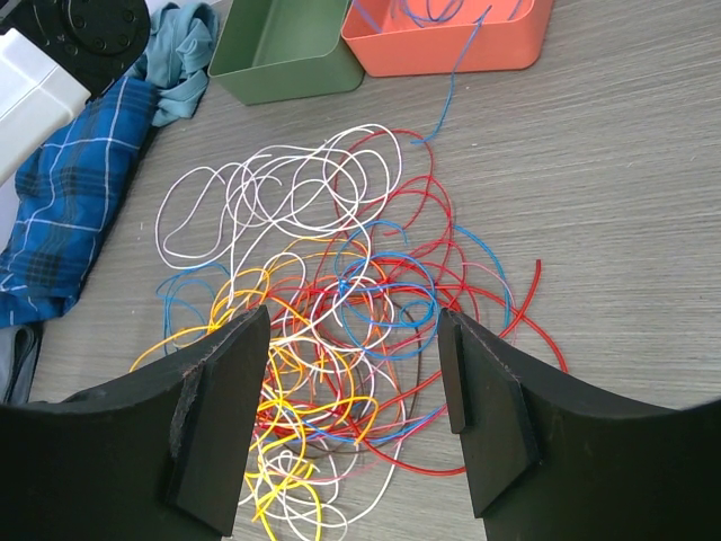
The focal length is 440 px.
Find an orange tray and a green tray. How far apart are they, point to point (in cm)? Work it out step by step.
Orange tray: pixel (407, 50), depth ≈ 41.3 cm
Green tray: pixel (282, 50), depth ≈ 56.1 cm
Difference across the image ≈ 16.3 cm
Depth difference = 56.1 - 41.3 = 14.8 cm
Total distance = √(difference across the image² + depth difference²) = √(16.3² + 14.8²) = 22.0 cm
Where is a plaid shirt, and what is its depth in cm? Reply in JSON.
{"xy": [71, 183], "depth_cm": 57.5}
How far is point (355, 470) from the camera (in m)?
0.355
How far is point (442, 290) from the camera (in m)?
0.364
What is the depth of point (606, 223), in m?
0.326
